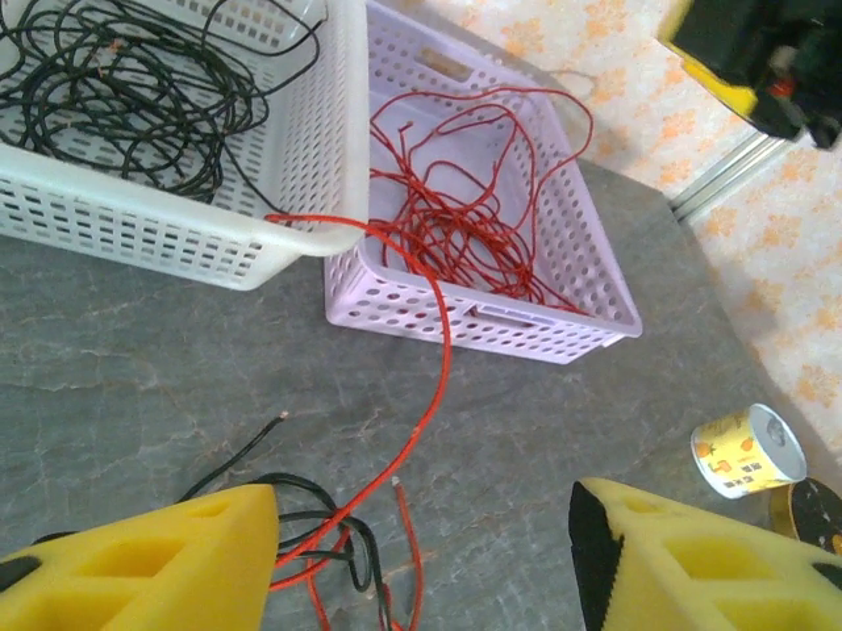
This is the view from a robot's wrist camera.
The breadth of the small can at (747, 450) is about 0.10 meters.
The small can at (747, 450) is at a depth of 0.46 meters.
